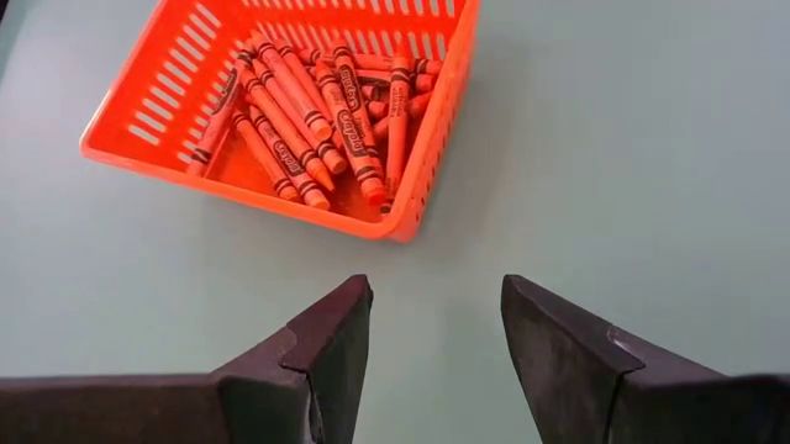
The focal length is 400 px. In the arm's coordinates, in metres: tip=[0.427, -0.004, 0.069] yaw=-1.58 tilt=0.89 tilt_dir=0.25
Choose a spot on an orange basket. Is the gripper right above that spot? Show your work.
Orange basket: pixel (438, 117)
Going straight down, the gripper lands at: (465, 337)
Error right in the image ≈ 0.005 m (measured parallel to the ground, though from here the point appears left of the landing spot)
Error up in the image ≈ 0.060 m
Image right, in the arm's axes = (cos(yaw), sin(yaw)) = (cos(-1.58), sin(-1.58)) = (-0.009, -1.000)
Image up, in the arm's axes = (-sin(yaw), cos(yaw)) = (1.000, -0.009)
Move = error right * image right + error up * image up = 0.005 * (-0.009, -1.000) + 0.060 * (1.000, -0.009) = (0.060, -0.006) m
Goal = tip + move = (0.427, -0.004) + (0.060, -0.006) = (0.487, -0.010) m
Distance to move = sqrt(0.060^2 + (-0.006)^2) = 0.060 m
Lined up (within 0.02 m)? 0.060 >= 0.02, so no
